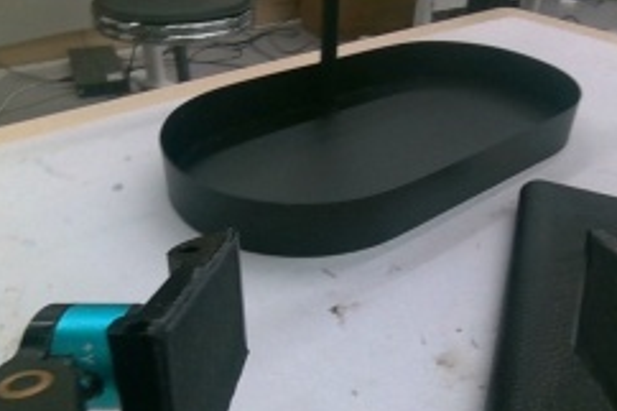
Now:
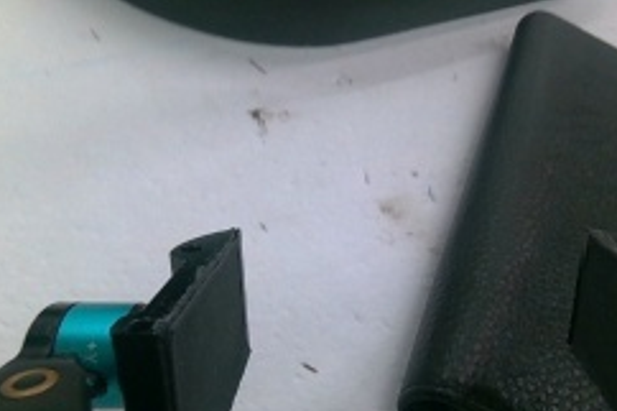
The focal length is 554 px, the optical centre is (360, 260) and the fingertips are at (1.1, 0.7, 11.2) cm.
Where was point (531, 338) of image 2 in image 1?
out of view
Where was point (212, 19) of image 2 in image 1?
[292, 244]
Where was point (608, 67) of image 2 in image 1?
[596, 209]
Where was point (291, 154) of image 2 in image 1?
[365, 334]
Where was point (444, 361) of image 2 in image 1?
out of view
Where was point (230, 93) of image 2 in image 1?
[314, 297]
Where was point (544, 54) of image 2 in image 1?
[543, 214]
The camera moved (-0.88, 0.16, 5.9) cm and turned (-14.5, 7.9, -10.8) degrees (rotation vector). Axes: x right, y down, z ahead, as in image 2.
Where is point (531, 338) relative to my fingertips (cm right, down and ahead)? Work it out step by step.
Same point in image 1: out of view, so can't triangulate
Depth by eye ~ 13.0 cm
Right of the camera = (x - centre x) * depth / focal length = (531 - 360) * 13.0 / 554 = 4.0 cm
Down from the camera = (y - centre y) * depth / focal length = (338 - 260) * 13.0 / 554 = 1.8 cm
From the fingertips = (right, down, depth) - fingertips = (4.0, 1.8, 13.0) - (1.1, 0.7, 11.2) = (2.9, 1.1, 1.8) cm
Between the fingers? maybe
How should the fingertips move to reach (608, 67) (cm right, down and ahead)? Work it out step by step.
Same point in image 1: (596, 209)
Lens distortion: small
Without the rotation = (596, 209) rotated by (14.5, -7.9, 10.8) degrees = (537, 107)
Disparity in x = 537 - 608 = -71 px
Pixels from centre = 537 - 360 = 177 px
Depth = (focal length * move right - pixels from centre * move ahead) / disparity = (554 * (-0.88) - 177 * 5.9) / (-71) = (-487.52 - 1044.3) / (-71) = -1531.82 / (-71) = 21.6 cm
Right of the camera = (x - centre x) * depth / focal length = (608 - 360) * 21.6 / 554 = 9.7 cm
Down from the camera = (y - centre y) * depth / focal length = (67 - 260) * 21.6 / 554 = -7.5 cm
From the fingertips = (right, down, depth) - fingertips = (9.7, -7.5, 21.6) - (1.1, 0.7, 11.2) = (8.6, -8.2, 10.4) cm
Between the fingers? no
